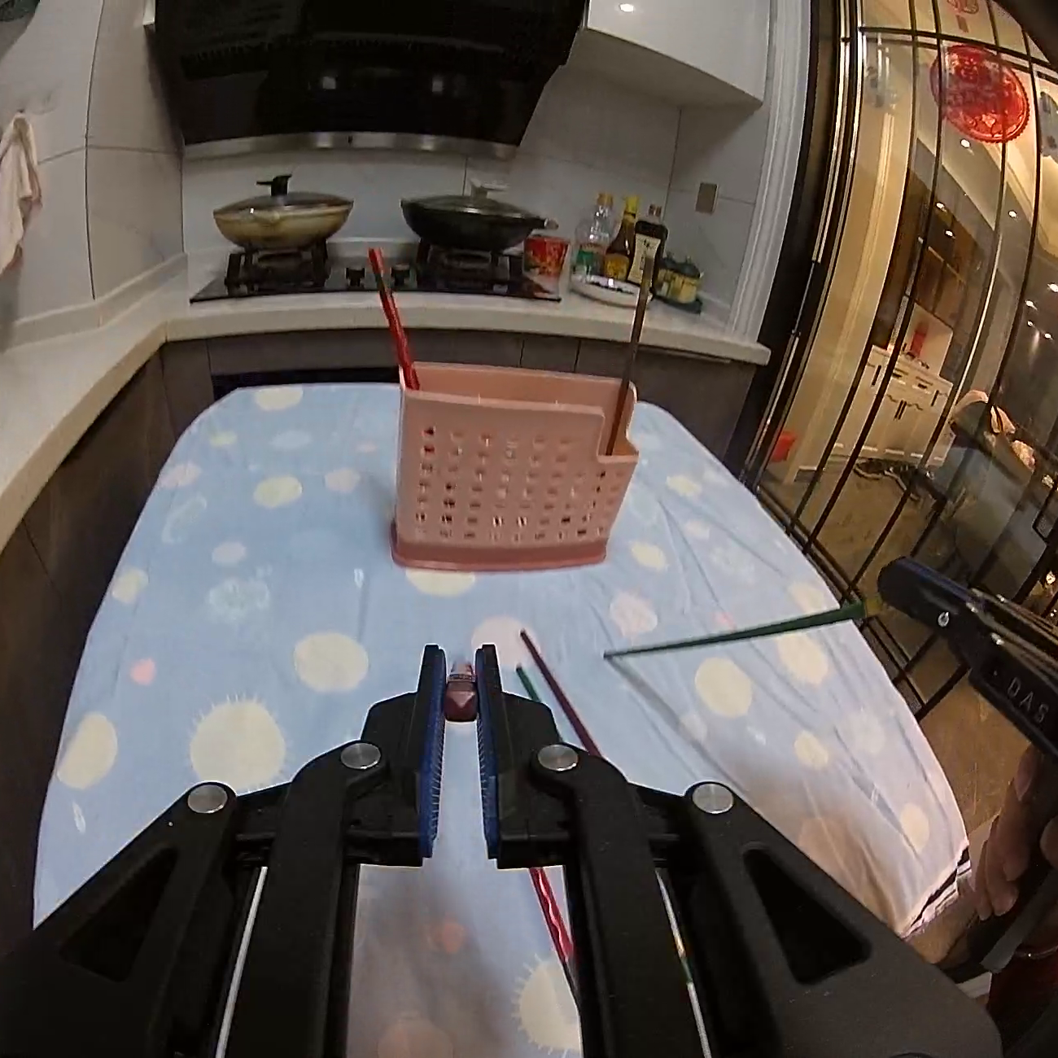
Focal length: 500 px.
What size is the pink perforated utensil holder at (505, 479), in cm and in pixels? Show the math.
Real span ≈ 15.9 cm
Opposite edges: (510, 569), (522, 369)
Apparent span = √((522 − 510)² + (569 − 369)²) = 200 px
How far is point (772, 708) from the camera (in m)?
0.312
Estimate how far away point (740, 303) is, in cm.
105.0
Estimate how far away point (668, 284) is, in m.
1.173
